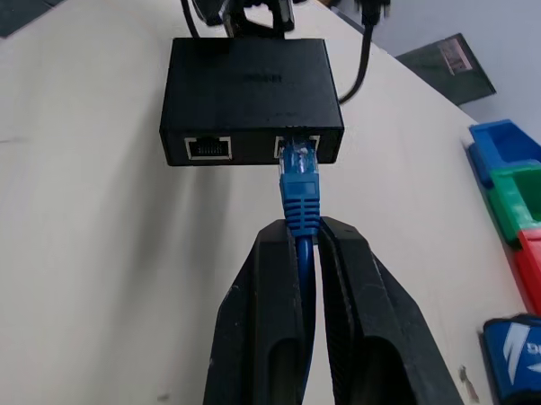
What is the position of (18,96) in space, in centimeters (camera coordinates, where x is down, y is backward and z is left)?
(-6.1, -20.0, 14.5)

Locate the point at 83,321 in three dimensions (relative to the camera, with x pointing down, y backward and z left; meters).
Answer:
(0.054, -0.160, 0.085)

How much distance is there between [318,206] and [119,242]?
132 millimetres

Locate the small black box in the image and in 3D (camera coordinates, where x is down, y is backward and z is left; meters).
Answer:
[252,98], at (-0.039, -0.133, 0.007)

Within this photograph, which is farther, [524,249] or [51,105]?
[524,249]

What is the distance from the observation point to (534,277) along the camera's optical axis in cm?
42.5

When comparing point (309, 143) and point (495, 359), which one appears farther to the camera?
point (495, 359)

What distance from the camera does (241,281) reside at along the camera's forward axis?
7.6 centimetres

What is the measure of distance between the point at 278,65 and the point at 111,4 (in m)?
0.23

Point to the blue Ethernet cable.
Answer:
[301, 252]

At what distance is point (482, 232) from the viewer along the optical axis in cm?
46.8

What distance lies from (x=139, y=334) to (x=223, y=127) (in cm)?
11.2

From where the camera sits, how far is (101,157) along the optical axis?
8.24 inches

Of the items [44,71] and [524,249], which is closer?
[44,71]

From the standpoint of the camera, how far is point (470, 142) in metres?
0.66

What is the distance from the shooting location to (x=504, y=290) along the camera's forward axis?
0.41 metres

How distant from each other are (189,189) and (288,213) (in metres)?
0.15

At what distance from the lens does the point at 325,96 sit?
0.14 meters

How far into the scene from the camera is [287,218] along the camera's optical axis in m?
0.10
